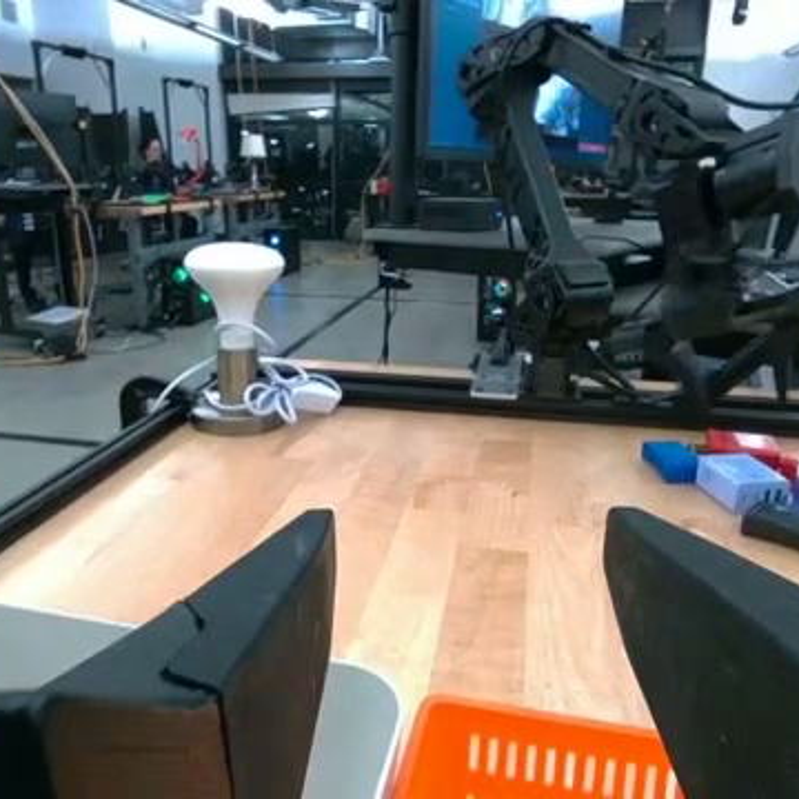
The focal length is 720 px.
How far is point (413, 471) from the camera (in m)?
0.621
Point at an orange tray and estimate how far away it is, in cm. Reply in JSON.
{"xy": [487, 751], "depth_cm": 25.6}
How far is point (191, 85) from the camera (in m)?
5.026
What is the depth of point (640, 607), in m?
0.093
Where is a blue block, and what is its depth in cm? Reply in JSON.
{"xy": [737, 480], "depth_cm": 54.1}
